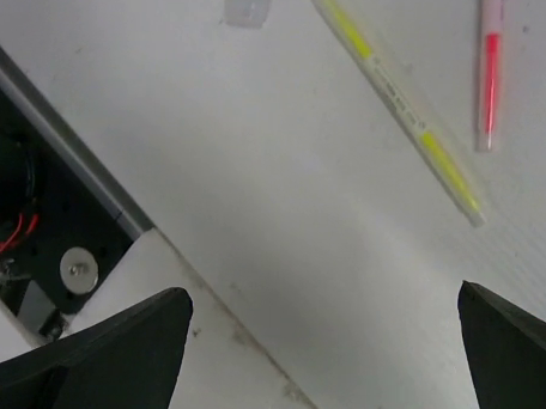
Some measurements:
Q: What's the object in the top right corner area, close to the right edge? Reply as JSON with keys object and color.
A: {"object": "pen-like stick, possibly a highlighter", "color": "pink-red"}
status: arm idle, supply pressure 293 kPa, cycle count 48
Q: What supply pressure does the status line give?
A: 293 kPa
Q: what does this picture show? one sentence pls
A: A wrist-camera view of a gripper over a pale surface with two brightly coloured pen-like sticks on it.
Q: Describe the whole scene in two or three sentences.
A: A pale, slightly scuffed work surface is seen from above, with two black gripper fingers at the bottom corners. A clear pen-like stick with yellow ends and a shorter pink-red one lie toward the upper right, and part of a small translucent object shows at the top edge. On the left, past a grey metal edge, there's a dark area with red wires and a round metal disc.
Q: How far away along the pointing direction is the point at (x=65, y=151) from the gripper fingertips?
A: Close to 15.7 centimeters.
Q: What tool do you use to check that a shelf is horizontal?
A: A spirit level
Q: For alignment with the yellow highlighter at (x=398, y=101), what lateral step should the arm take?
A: Close to 3.5 centimeters right.
